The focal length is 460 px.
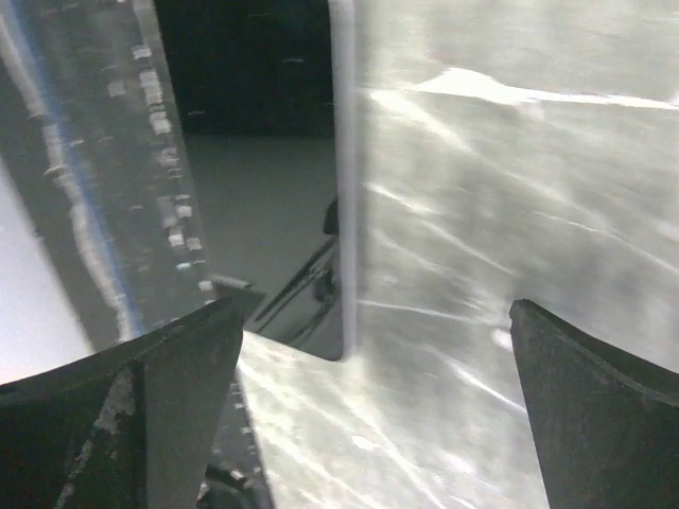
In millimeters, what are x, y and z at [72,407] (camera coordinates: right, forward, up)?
(-42, 78, -24)

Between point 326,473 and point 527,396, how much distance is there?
6.68 inches

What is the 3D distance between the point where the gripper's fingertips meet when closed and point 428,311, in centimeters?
2.9

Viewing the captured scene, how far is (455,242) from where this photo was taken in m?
0.149

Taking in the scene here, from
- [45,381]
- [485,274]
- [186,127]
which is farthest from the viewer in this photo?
[186,127]

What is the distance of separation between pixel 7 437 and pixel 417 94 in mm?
117

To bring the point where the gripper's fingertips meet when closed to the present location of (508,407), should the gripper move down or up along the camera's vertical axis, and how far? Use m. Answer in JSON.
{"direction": "down", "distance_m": 0.042}

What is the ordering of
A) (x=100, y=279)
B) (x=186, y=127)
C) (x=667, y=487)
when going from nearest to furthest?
(x=667, y=487), (x=186, y=127), (x=100, y=279)

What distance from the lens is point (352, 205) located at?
160mm

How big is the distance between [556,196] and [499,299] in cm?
4.2

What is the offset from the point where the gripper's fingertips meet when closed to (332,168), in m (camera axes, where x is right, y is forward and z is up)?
(-0.013, 0.005, 0.047)

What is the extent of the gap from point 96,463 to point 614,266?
134 mm

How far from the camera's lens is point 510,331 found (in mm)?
147

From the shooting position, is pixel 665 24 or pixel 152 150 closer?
pixel 665 24

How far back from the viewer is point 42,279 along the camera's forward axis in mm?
291

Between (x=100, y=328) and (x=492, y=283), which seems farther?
(x=100, y=328)

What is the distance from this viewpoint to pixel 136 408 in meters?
0.096

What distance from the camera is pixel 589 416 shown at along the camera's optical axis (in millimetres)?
84

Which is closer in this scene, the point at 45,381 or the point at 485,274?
the point at 45,381

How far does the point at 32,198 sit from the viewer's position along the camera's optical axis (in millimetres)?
250

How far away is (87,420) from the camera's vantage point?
82 millimetres

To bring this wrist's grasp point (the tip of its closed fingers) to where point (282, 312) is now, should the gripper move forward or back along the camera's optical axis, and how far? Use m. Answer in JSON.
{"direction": "forward", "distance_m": 0.053}

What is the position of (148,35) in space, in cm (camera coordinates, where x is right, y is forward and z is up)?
(-6.6, 16.7, 7.6)

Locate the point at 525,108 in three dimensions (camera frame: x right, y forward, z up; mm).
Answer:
(50, 118, 39)

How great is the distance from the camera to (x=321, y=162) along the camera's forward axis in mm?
154

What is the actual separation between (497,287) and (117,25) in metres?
0.162
